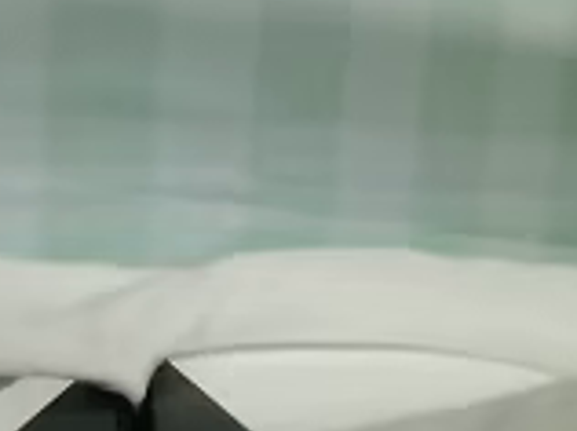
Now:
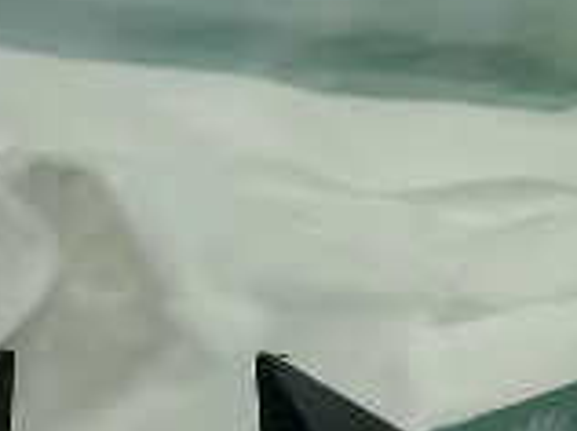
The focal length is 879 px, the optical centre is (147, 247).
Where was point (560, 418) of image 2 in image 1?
out of view
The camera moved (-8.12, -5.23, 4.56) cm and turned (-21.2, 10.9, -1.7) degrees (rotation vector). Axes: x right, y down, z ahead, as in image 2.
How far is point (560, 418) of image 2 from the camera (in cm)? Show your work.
In image 1: out of view, so can't triangulate
Estimated depth ≈ 51.2 cm
